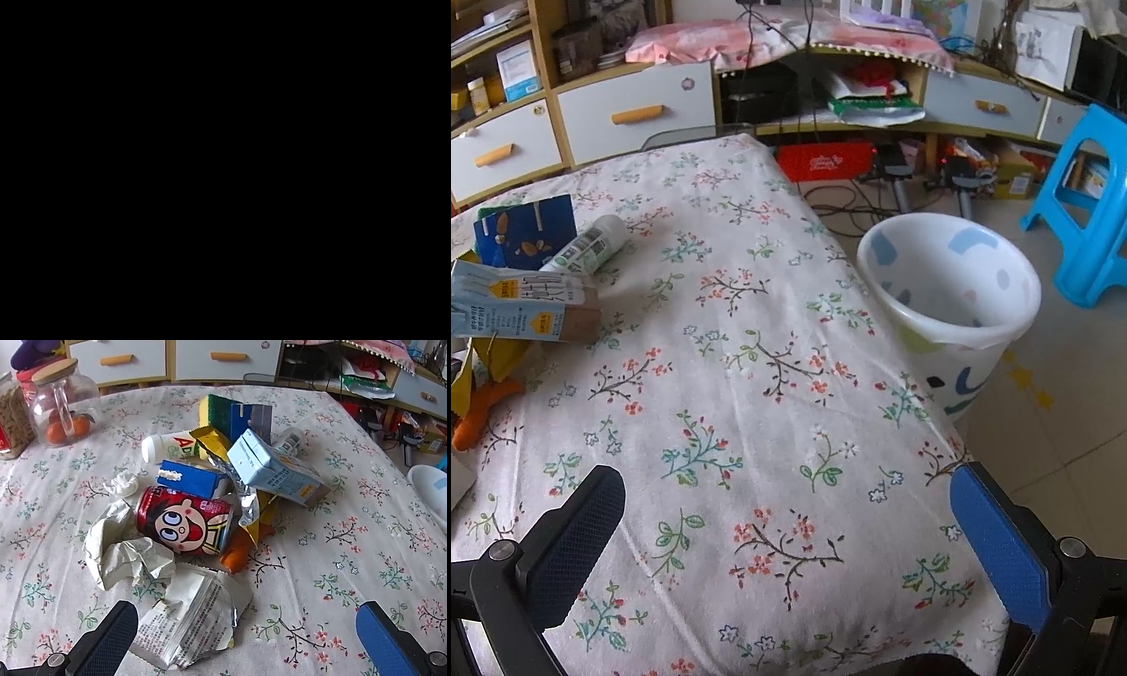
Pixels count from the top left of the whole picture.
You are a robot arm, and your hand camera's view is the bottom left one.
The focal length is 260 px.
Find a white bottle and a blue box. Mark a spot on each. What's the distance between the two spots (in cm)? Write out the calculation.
White bottle: pixel (172, 446), depth: about 28.6 cm
Blue box: pixel (193, 479), depth: about 21.1 cm
Offset across the image: about 7.1 cm
Depth offset = 28.6 - 21.1 = 7.5 cm
Distance = sqrt(offset across the image^2 + depth offset^2) = sqrt(7.1^2 + 7.5^2) = 10.3 cm
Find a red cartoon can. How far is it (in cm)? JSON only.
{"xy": [184, 525], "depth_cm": 20.6}
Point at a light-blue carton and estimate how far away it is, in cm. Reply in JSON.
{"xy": [278, 469], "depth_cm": 22.1}
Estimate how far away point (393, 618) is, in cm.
21.5
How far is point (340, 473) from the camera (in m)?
0.34
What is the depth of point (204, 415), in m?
0.29
